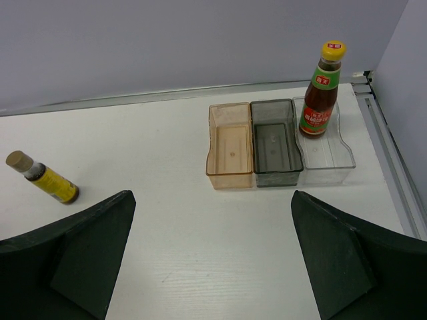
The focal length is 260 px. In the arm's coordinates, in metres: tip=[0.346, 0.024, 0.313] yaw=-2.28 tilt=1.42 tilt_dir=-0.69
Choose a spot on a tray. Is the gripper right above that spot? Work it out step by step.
Tray: at (231, 174)
Spot straight below the gripper: (243, 277)
Error right in the picture ≈ -0.008 m
Error up in the picture ≈ 0.150 m
Picture right, in the arm's axes = (cos(yaw), sin(yaw)) = (cos(-2.28), sin(-2.28)) = (-0.651, -0.759)
Picture up, in the arm's axes = (-sin(yaw), cos(yaw)) = (0.759, -0.651)
Move = error right × picture right + error up × picture up = -0.008 × (-0.651, -0.759) + 0.150 × (0.759, -0.651) = (0.119, -0.092) m
New position = tip + move = (0.346, 0.024) + (0.119, -0.092) = (0.465, -0.068) m
Distance to move = √(0.119² + (-0.092)²) = 0.150 m
Lined up (within 0.02 m)? 0.150 ≥ 0.02, so no
